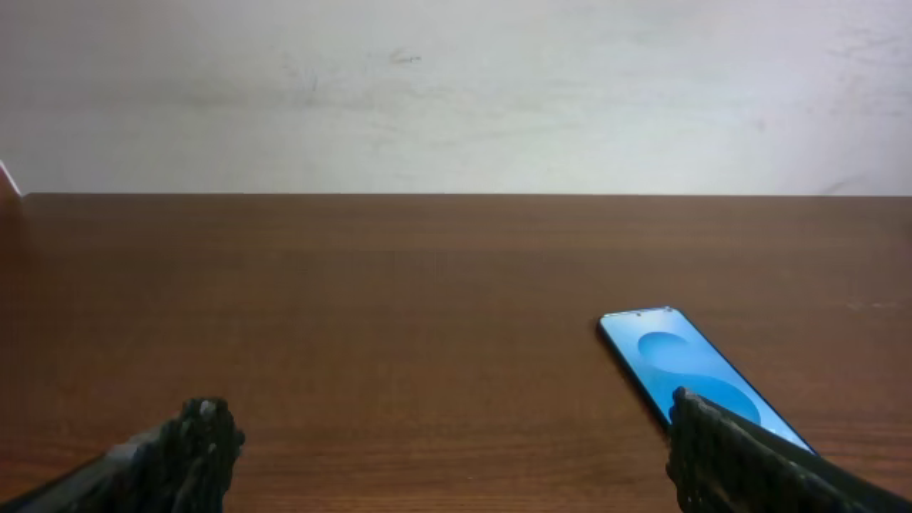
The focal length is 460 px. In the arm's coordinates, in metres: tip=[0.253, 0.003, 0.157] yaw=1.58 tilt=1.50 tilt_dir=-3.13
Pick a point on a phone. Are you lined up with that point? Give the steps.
Phone: pixel (670, 356)
Spot straight below the gripper: below the picture
Error right in the picture ≈ 0.161 m
Error up in the picture ≈ 0.196 m
Picture right, in the arm's axes = (cos(yaw), sin(yaw)) = (cos(1.58), sin(1.58)) = (-0.009, 1.000)
Picture up, in the arm's axes = (-sin(yaw), cos(yaw)) = (-1.000, -0.009)
Move = error right × picture right + error up × picture up = 0.161 × (-0.009, 1.000) + 0.196 × (-1.000, -0.009) = (-0.197, 0.159) m
Target = tip + move = (0.253, 0.003) + (-0.197, 0.159) = (0.056, 0.162) m
Distance to move = √((-0.197)² + 0.159²) = 0.253 m
Lined up (within 0.02 m)? 0.253 ≥ 0.02, so no
